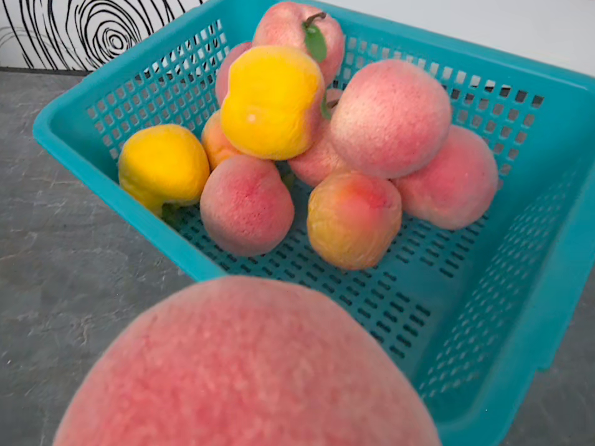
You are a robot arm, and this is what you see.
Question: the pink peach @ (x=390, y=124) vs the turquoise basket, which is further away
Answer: The turquoise basket.

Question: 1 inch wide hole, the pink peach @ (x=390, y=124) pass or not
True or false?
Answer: False.

